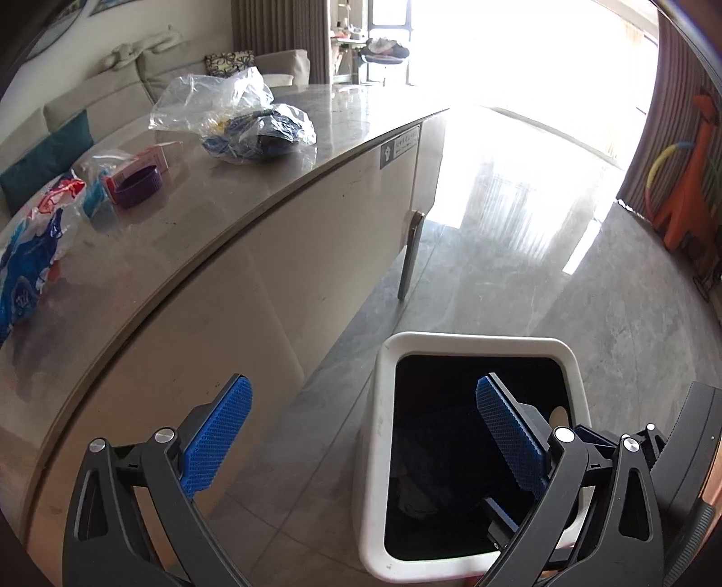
[request] The purple lid located at column 138, row 185 and the spot at pixel column 461, row 165: which of them is farther from the lens?
[reply] the spot at pixel column 461, row 165
[request] From this vantage point, how far off is the counter located at column 253, row 226?
[reply] approx. 15.1 centimetres
[request] Which of the spot at pixel column 590, row 193 and the spot at pixel column 357, row 345 is at the front, depth-wise?
[reply] the spot at pixel column 357, row 345
[request] How far does the camera sit from the spot at pixel column 252, row 218?
[reply] approx. 14.6 centimetres
[request] Which object, the spot at pixel column 278, row 256 or the spot at pixel column 393, row 355, has more distance to the camera?
[reply] the spot at pixel column 393, row 355
[request] how far is the spot at pixel column 590, row 193 from the purple lid located at column 138, row 185 in real life
[reply] approx. 205.3 centimetres
[request] How far from the camera would you say the spot at pixel column 263, row 296 is?
[reply] approx. 18.6 centimetres
[request] Length of the straight line joining the counter located at column 253, row 226 and the spot at pixel column 278, row 256?
[reply] approx. 3.7 centimetres
